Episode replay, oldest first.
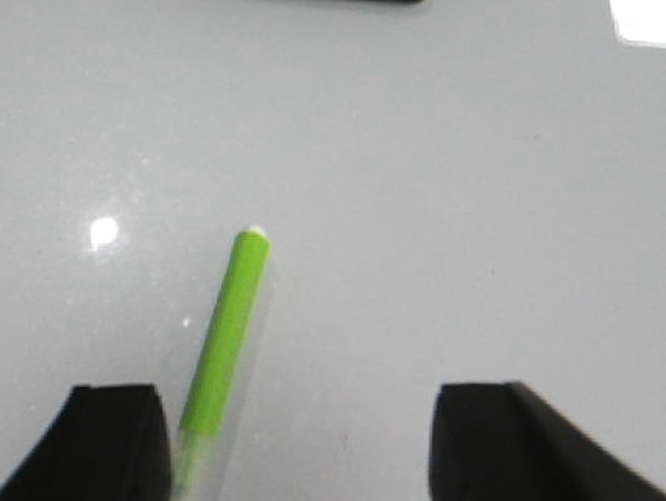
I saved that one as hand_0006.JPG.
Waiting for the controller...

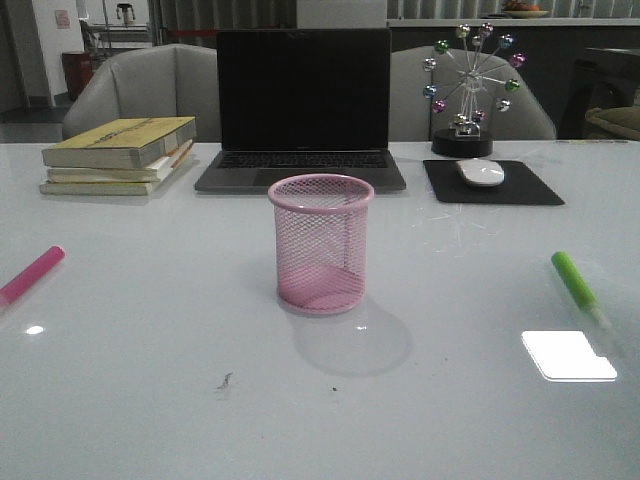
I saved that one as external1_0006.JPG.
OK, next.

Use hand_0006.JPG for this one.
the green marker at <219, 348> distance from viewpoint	317 mm
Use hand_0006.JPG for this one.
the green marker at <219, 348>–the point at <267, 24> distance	199 mm
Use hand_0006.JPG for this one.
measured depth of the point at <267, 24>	425 mm
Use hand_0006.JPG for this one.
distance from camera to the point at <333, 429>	318 mm
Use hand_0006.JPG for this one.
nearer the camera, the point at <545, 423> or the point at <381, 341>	the point at <545, 423>
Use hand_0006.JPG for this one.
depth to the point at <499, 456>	96 mm
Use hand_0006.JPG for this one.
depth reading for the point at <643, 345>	345 mm
